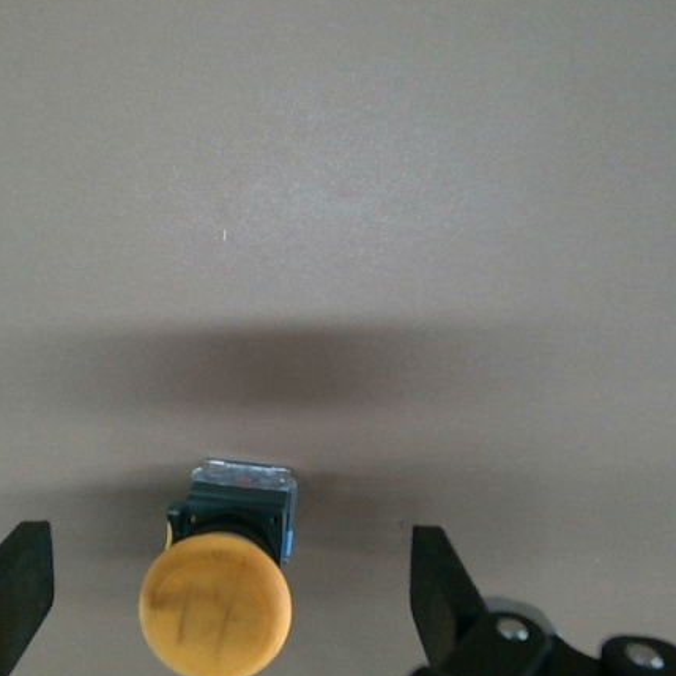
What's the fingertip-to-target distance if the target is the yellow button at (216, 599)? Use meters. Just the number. 0.016
